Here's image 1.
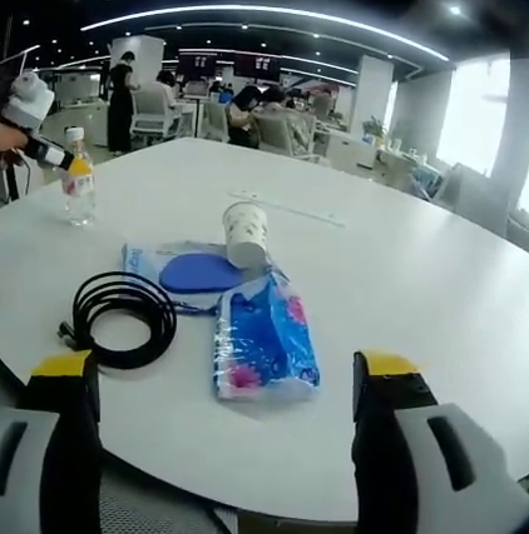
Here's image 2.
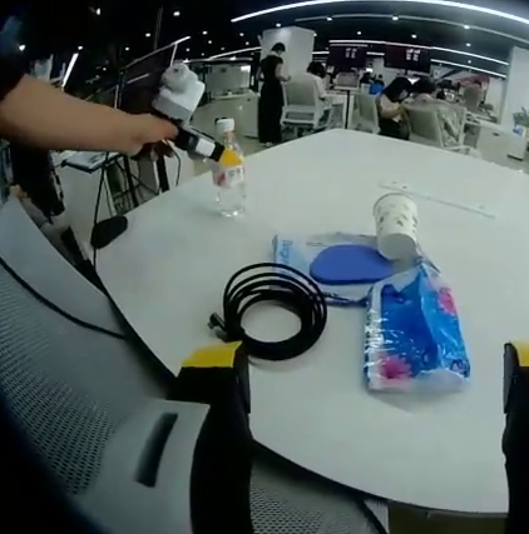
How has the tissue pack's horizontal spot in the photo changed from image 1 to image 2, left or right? Right
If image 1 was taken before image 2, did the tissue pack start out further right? No
